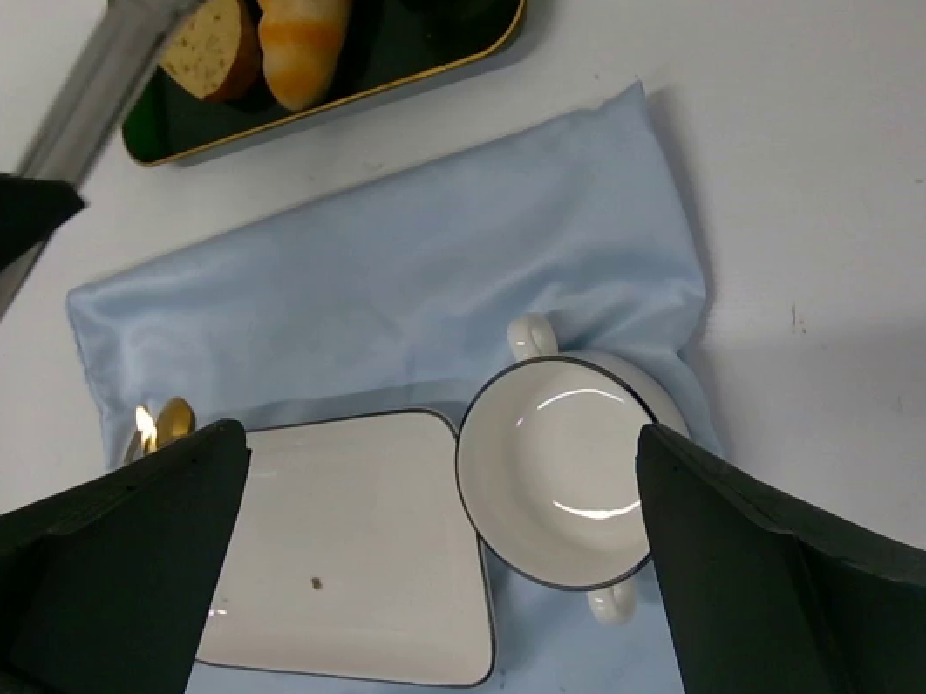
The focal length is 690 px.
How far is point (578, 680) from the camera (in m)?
0.364
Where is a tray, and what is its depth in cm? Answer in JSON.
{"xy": [503, 32], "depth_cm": 36.0}
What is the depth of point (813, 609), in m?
0.071
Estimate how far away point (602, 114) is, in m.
0.326
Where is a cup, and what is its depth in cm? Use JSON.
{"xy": [564, 461], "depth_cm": 34.6}
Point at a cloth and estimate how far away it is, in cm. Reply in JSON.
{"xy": [417, 250], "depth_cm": 39.1}
